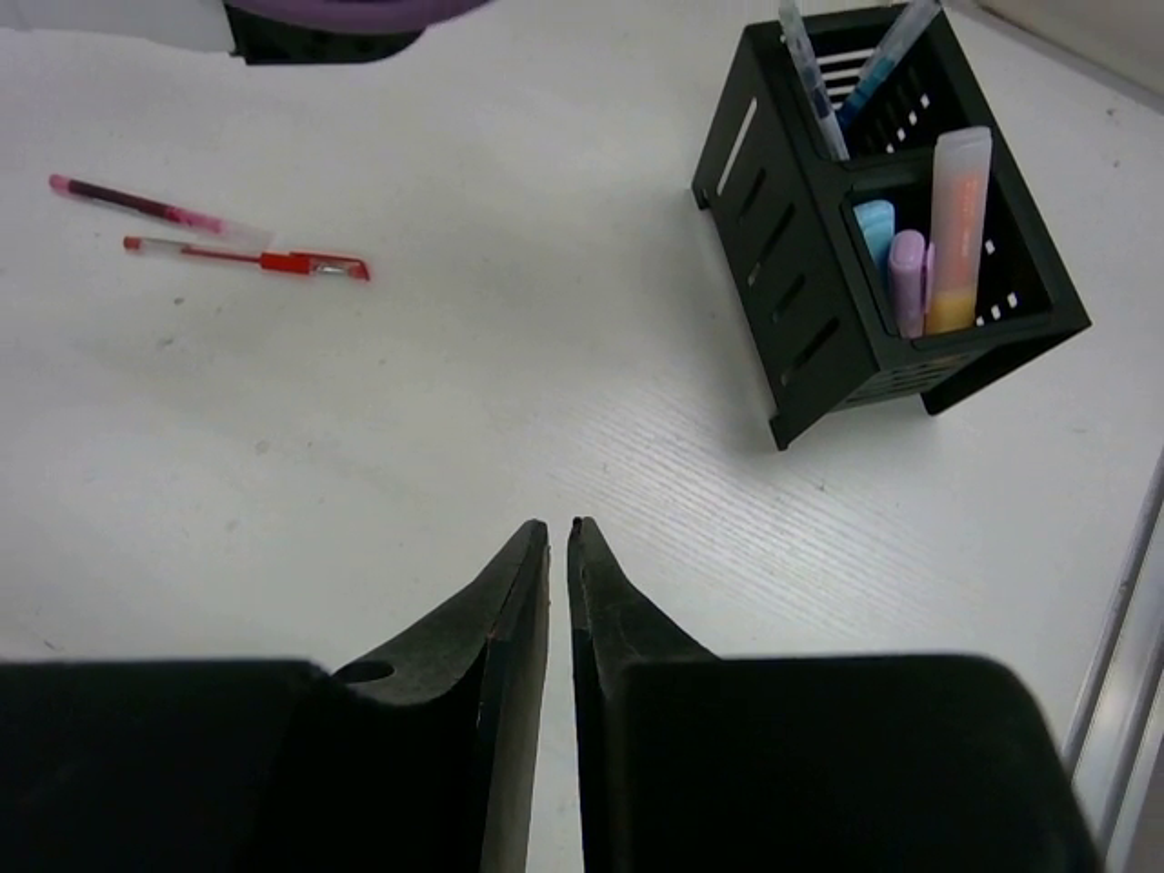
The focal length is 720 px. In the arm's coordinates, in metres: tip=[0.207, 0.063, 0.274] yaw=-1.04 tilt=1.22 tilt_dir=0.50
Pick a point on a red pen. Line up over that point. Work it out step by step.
Red pen: pixel (297, 262)
Where the gripper would land: (547, 635)
Offset right in the image ~ -0.155 m
Offset up in the image ~ 0.218 m
Image right, in the arm's axes = (cos(yaw), sin(yaw)) = (cos(-1.04), sin(-1.04)) = (0.506, -0.862)
Image up, in the arm's axes = (-sin(yaw), cos(yaw)) = (0.862, 0.506)
Move = offset right * image right + offset up * image up = -0.155 * (0.506, -0.862) + 0.218 * (0.862, 0.506) = (0.109, 0.244) m
Target = tip + move = (0.207, 0.063) + (0.109, 0.244) = (0.316, 0.307) m
Distance to move = sqrt(0.109**2 + 0.244**2) = 0.267 m
Lined up before the move (within 0.02 m)? 0.267 >= 0.02, so no
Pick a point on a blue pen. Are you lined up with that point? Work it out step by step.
Blue pen: pixel (899, 46)
Where the gripper would land: (547, 635)
Offset right in the image ~ 0.172 m
Offset up in the image ~ 0.273 m
Image right, in the arm's axes = (cos(yaw), sin(yaw)) = (cos(-1.04), sin(-1.04)) = (0.506, -0.862)
Image up, in the arm's axes = (-sin(yaw), cos(yaw)) = (0.862, 0.506)
Move = offset right * image right + offset up * image up = 0.172 * (0.506, -0.862) + 0.273 * (0.862, 0.506) = (0.322, -0.010) m
Target = tip + move = (0.207, 0.063) + (0.322, -0.010) = (0.529, 0.053) m
Distance to move = sqrt(0.322**2 + (-0.010)**2) = 0.322 m
Lined up (within 0.02 m)? 0.322 >= 0.02, so no
